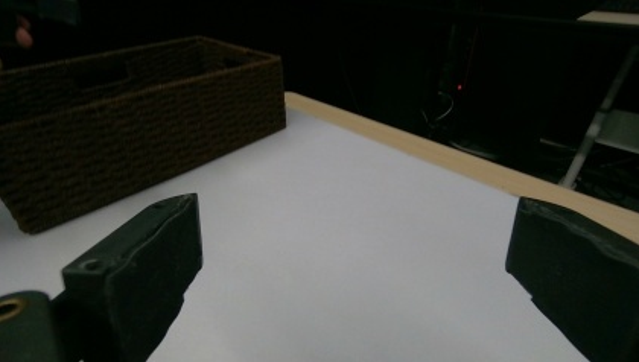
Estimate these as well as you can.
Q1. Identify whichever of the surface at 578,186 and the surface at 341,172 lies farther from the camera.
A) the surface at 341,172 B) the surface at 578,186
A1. B

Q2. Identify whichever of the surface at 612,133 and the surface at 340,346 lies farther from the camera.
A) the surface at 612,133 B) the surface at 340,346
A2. A

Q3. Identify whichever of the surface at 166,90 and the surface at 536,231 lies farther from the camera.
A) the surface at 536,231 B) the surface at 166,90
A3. B

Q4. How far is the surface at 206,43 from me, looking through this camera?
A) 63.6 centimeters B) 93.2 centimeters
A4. A

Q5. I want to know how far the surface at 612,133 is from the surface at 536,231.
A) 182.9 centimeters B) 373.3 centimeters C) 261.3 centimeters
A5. A

